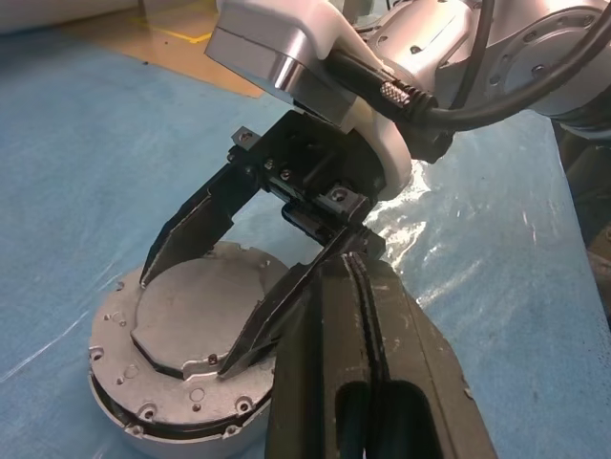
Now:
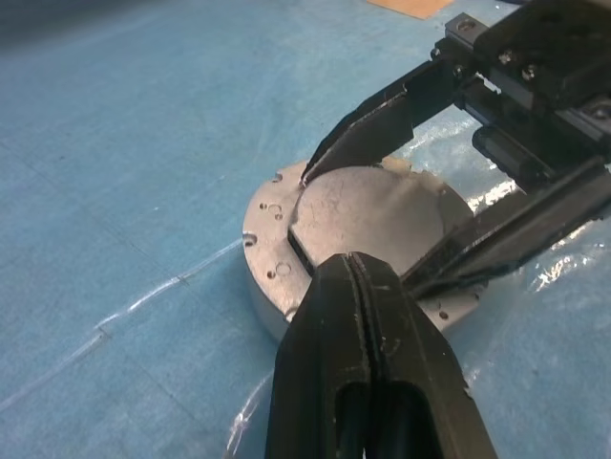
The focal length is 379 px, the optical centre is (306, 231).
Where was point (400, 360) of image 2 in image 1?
on the gripper
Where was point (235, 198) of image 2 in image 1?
[49, 300]
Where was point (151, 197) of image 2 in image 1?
out of view
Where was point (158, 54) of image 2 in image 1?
out of view
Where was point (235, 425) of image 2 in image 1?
out of view
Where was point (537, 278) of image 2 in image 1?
hidden
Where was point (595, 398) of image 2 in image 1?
hidden
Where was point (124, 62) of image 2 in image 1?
out of view
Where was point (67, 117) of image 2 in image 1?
out of view
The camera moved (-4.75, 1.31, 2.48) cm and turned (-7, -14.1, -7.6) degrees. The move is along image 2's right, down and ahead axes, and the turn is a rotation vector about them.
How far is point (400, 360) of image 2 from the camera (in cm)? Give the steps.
Same point in image 1: it moves with the camera, so can't triangulate
Estimated depth ≈ 6.0 cm
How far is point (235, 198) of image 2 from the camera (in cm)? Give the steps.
Same point in image 1: (49, 300)
Lens distortion: small
Without the rotation = (49, 300) rotated by (7, 14.1, 7.6) degrees = (166, 223)
Parallax in x = 166 - 235 = -69 px
Pixels from centre = 166 - 306 = -140 px
Depth = (focal length · move right - pixels from centre · move ahead) / parallax = (379 · (-4.75) - (-140) · 2.48) / (-69) = (-1800.25 - (-347.2)) / (-69) = -1453.05 / (-69) = 21.1 cm
